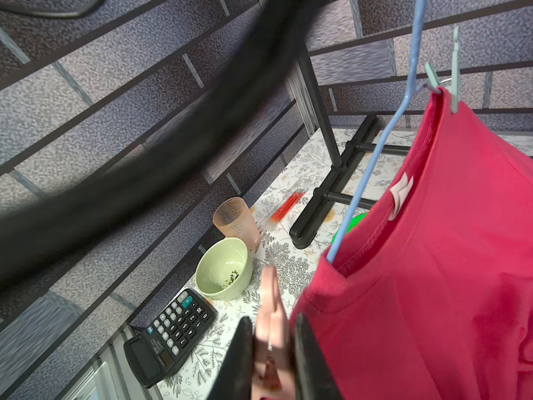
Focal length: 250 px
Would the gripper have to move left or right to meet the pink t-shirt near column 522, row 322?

right

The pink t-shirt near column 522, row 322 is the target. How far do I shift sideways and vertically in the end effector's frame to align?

right: 0.243 m, down: 0.126 m

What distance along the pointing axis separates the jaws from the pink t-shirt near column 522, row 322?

0.099 m

